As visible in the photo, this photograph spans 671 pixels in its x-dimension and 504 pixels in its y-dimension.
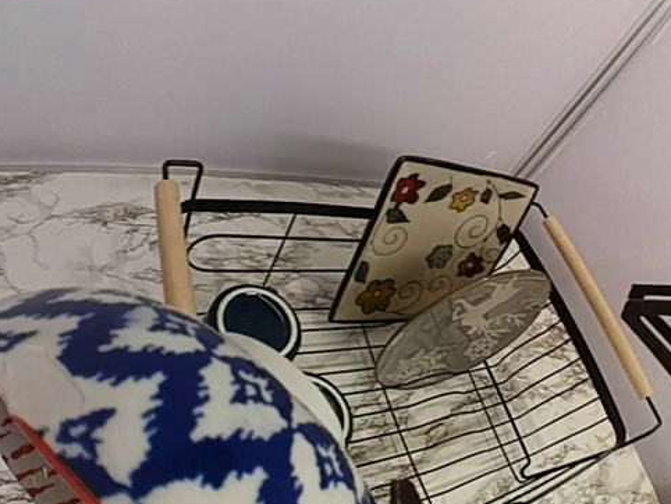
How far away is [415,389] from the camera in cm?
54.5

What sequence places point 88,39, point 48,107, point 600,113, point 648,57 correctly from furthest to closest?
point 600,113
point 648,57
point 48,107
point 88,39

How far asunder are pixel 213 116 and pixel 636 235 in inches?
27.74

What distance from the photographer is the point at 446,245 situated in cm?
52.8

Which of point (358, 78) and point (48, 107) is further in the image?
point (358, 78)

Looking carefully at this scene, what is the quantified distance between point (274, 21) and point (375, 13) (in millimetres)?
124

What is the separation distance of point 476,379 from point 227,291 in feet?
1.219

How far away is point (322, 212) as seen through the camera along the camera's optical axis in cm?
44.6

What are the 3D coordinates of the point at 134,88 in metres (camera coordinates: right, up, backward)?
(-0.238, 0.191, -0.497)

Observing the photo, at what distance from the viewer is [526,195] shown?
0.515 m

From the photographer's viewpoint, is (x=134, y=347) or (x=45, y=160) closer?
(x=134, y=347)

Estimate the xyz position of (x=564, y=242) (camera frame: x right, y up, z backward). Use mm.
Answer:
(274, 11, -516)

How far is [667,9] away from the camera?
0.594m

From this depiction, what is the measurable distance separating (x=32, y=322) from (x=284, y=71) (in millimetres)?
552

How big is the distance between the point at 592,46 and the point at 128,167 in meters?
0.753

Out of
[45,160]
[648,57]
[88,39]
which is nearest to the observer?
[88,39]

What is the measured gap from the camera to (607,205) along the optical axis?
0.750m

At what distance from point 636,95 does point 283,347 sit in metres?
0.742

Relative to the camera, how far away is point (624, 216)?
72.1cm

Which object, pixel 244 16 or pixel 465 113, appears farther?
pixel 465 113

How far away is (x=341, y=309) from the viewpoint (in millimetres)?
518

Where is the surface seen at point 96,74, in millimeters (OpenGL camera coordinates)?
(-273, 200, -462)

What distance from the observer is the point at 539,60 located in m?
0.665
